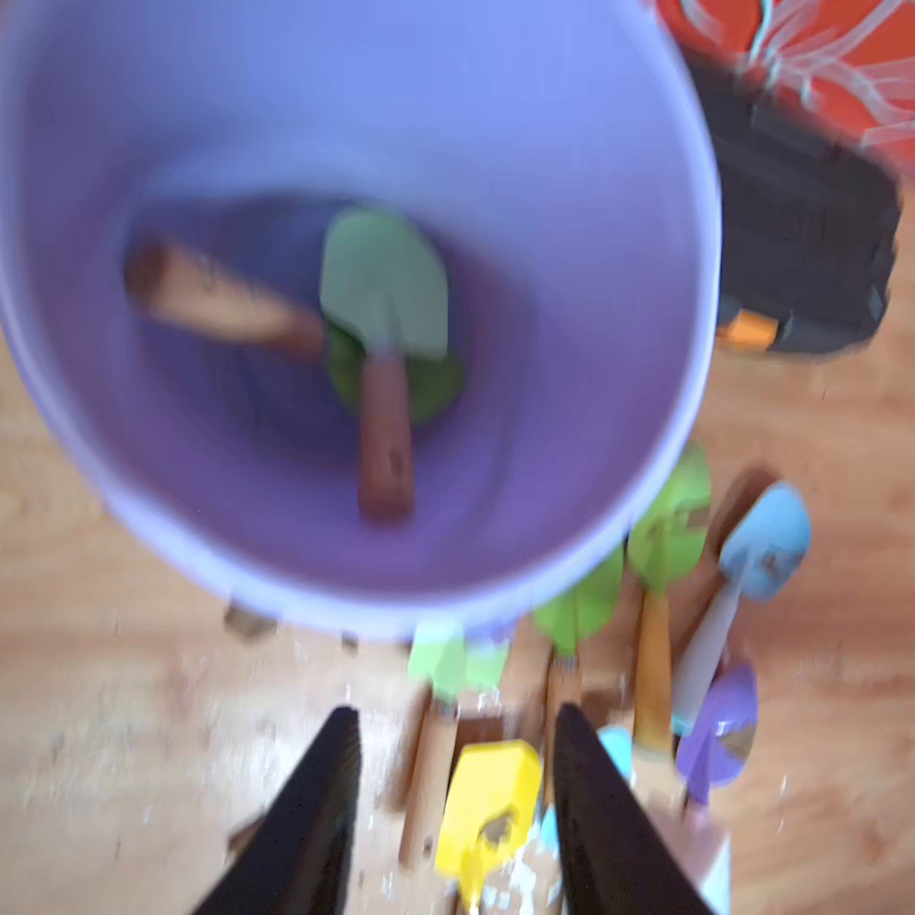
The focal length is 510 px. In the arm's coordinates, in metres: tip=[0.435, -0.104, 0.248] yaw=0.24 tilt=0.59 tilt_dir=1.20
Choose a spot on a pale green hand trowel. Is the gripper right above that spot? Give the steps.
Pale green hand trowel: pixel (367, 233)
Where the gripper would land: (384, 639)
Offset right in the image ≈ 0.022 m, after correcting for the viewing angle (in raw pixels, the point is left of the landing spot)
Offset up in the image ≈ 0.154 m
Image right, in the arm's axes = (cos(yaw), sin(yaw)) = (cos(0.24), sin(0.24)) = (0.971, 0.238)
Image up, in the arm's axes = (-sin(yaw), cos(yaw)) = (-0.238, 0.971)
Move = offset right × image right + offset up × image up = 0.022 × (0.971, 0.238) + 0.154 × (-0.238, 0.971) = (-0.015, 0.155) m
New position = tip + move = (0.435, -0.104) + (-0.015, 0.155) = (0.420, 0.051) m
Length of the move = √((-0.015)² + 0.155²) = 0.156 m
Lined up (within 0.02 m)? 0.156 ≥ 0.02, so no
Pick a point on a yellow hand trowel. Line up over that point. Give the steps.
Yellow hand trowel: pixel (499, 770)
Where the gripper would land: (384, 639)
Offset right in the image ≈ 0.119 m
Offset up in the image ≈ -0.151 m
Image right, in the arm's axes = (cos(yaw), sin(yaw)) = (cos(0.24), sin(0.24)) = (0.971, 0.238)
Image up, in the arm's axes = (-sin(yaw), cos(yaw)) = (-0.238, 0.971)
Move = offset right × image right + offset up × image up = 0.119 × (0.971, 0.238) + (-0.151) × (-0.238, 0.971) = (0.151, -0.118) m
New position = tip + move = (0.435, -0.104) + (0.151, -0.118) = (0.586, -0.222) m
Length of the move = √(0.151² + (-0.118)²) = 0.192 m
Already lined up (within 0.02 m)? 0.192 ≥ 0.02, so no
